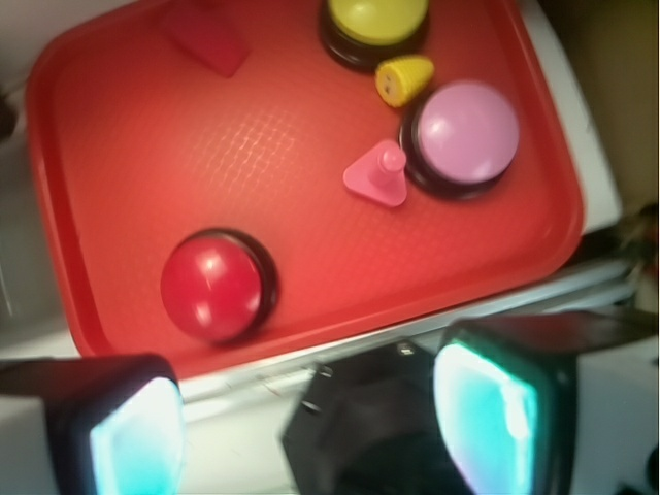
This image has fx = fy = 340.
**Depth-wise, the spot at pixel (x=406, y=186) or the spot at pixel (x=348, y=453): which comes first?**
the spot at pixel (x=348, y=453)

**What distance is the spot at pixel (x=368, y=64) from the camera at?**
0.254 meters

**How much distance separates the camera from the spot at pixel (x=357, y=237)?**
0.262 meters

